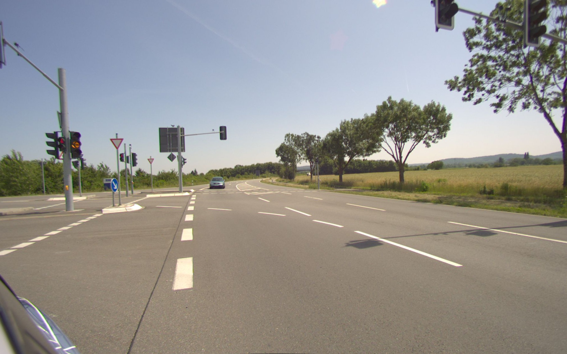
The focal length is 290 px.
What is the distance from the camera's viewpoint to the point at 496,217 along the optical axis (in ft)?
33.3

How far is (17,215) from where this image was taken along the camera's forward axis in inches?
515

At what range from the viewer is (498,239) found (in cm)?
642

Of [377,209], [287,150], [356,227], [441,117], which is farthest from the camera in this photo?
[287,150]

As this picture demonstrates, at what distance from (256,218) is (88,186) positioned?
4140 centimetres

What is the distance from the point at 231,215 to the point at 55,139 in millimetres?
8308

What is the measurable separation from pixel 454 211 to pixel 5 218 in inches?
726

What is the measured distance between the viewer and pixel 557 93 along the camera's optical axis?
19328 mm

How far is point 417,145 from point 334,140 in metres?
12.1

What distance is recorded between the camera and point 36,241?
7.35 m

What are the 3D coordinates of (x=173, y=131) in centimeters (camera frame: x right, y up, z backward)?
(-989, 408, -2765)

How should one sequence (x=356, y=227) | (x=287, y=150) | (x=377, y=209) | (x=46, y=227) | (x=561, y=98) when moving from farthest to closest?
(x=287, y=150), (x=561, y=98), (x=377, y=209), (x=46, y=227), (x=356, y=227)

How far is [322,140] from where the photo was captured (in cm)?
4768

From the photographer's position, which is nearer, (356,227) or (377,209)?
(356,227)

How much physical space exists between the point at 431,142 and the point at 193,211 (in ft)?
88.8

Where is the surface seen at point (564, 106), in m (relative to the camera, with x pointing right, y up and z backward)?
(18.30, 4.31, -18.90)

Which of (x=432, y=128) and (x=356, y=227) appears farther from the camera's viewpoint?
(x=432, y=128)

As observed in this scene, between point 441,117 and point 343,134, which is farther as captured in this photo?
point 343,134

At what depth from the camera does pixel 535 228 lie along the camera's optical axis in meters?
7.73

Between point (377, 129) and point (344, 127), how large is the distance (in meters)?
8.96

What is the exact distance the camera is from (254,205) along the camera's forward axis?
1545 centimetres

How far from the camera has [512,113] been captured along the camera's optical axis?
20.7 meters

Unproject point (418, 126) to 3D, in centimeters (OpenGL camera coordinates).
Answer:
(1294, 452, -2740)
